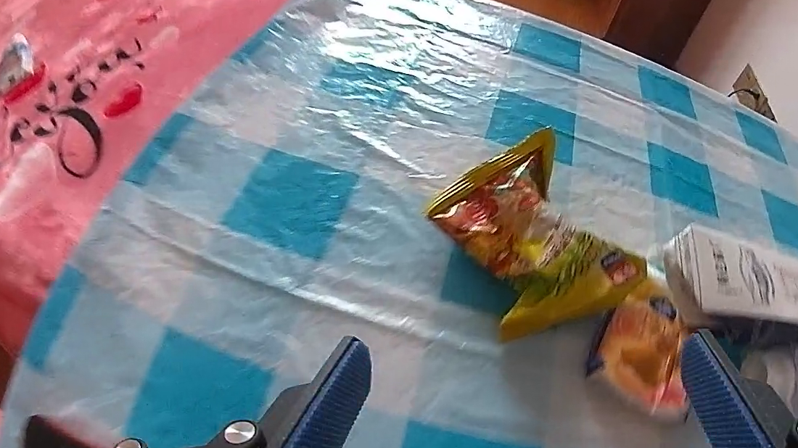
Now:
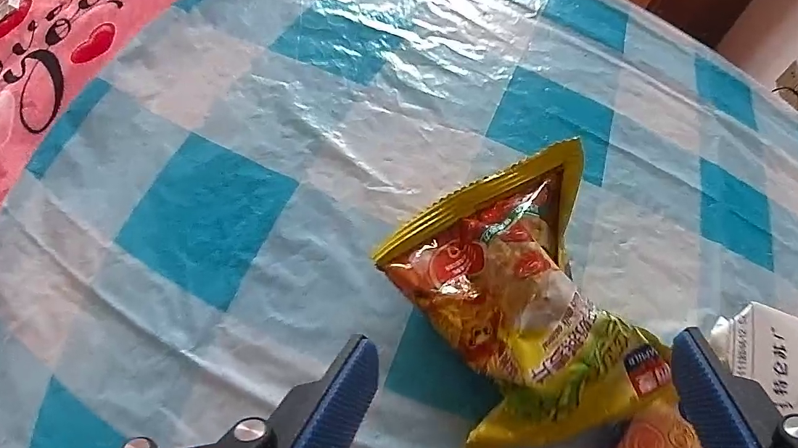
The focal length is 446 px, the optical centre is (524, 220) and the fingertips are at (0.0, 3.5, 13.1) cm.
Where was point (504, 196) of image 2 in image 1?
[505, 169]
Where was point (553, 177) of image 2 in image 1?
[536, 155]
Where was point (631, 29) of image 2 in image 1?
[584, 53]
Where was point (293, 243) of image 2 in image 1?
[363, 213]
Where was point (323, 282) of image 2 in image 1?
[389, 235]
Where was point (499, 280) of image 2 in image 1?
[509, 215]
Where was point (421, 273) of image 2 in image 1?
[458, 219]
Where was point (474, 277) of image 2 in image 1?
[493, 218]
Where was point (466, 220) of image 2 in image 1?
[482, 186]
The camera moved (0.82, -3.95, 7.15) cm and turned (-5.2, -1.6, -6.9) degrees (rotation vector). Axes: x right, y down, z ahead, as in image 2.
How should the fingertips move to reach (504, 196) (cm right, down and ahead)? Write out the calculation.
Match in image 1: (505, 169)
Lens distortion: small
Corrected for the turn = (505, 169) rotated by (5.2, 1.6, 6.9) degrees = (526, 126)
Disparity in y = 126 - 196 = -70 px
Pixels from centre = 126 - 220 = -94 px
Depth = (focal length * move down - pixels from centre * move ahead) / disparity = (446 * (-3.95) - (-94) * 7.15) / (-70) = (-1761.7 - (-672.1)) / (-70) = -1089.6 / (-70) = 15.6 cm
Right of the camera = (x - centre x) * depth / focal length = (504 - 524) * 15.6 / 446 = -0.7 cm
Down from the camera = (y - centre y) * depth / focal length = (196 - 220) * 15.6 / 446 = -0.8 cm
From the fingertips = (right, down, depth) - fingertips = (-0.7, -0.8, 15.6) - (0.0, 3.5, 13.1) = (-0.7, -4.3, 2.5) cm
Between the fingers? no
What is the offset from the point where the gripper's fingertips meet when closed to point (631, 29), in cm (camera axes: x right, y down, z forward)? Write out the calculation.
Match in image 1: (584, 53)
Lens distortion: too large to triangulate
Estimated depth ≈ 28.4 cm
Right of the camera ≈ 7.5 cm
Down from the camera ≈ -13.3 cm
From the fingertips = (right, down, depth) - fingertips = (7.5, -13.3, 28.4) - (0.0, 3.5, 13.1) = (7.5, -16.8, 15.3) cm
Between the fingers? no
